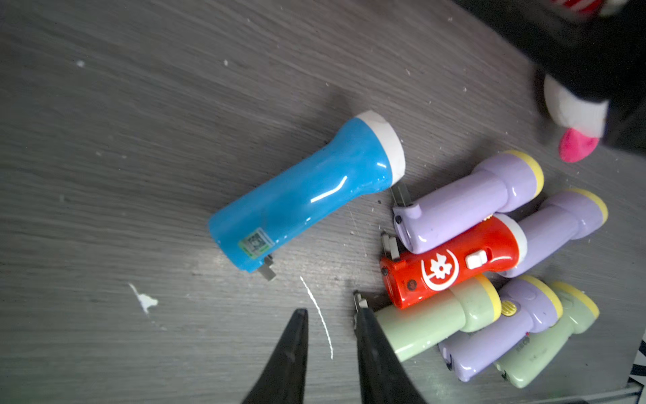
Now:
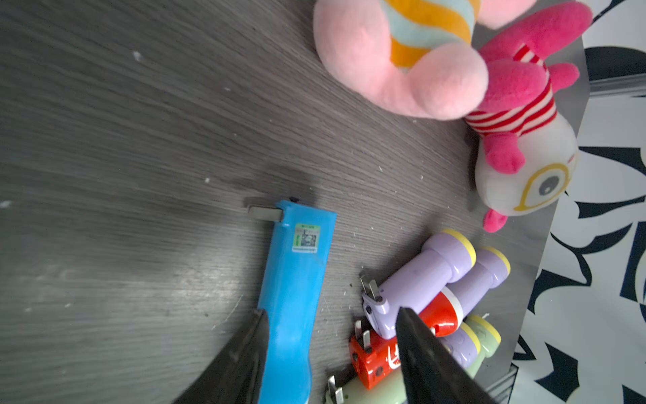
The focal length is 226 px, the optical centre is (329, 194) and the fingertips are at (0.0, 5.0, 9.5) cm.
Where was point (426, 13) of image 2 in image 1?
out of view
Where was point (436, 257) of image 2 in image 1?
[487, 176]
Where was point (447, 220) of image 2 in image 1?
[507, 150]
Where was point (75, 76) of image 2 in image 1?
out of view
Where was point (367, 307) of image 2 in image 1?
[397, 217]
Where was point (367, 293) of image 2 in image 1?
[397, 203]
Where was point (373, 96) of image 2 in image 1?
out of view
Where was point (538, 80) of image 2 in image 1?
out of view
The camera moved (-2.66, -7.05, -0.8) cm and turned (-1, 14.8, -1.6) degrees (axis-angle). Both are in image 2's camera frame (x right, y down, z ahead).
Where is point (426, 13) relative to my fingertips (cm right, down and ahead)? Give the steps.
In image 1: out of view, so can't triangulate
Depth by eye ≈ 10.5 cm
Right of the camera ≈ 4.5 cm
Down from the camera ≈ -7.9 cm
From the fingertips = (right, down, depth) - fingertips = (4.5, -7.9, 10.5) - (0.0, 5.0, 9.5) = (4.5, -12.9, 1.0) cm
Between the fingers? no
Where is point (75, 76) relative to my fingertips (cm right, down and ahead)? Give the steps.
In image 1: out of view, so can't triangulate
Depth by eye ≈ 8.9 cm
Right of the camera ≈ -10.0 cm
Down from the camera ≈ -4.3 cm
From the fingertips = (right, down, depth) - fingertips = (-10.0, -4.3, 8.9) - (0.0, 5.0, 9.5) = (-10.0, -9.3, -0.6) cm
Between the fingers? no
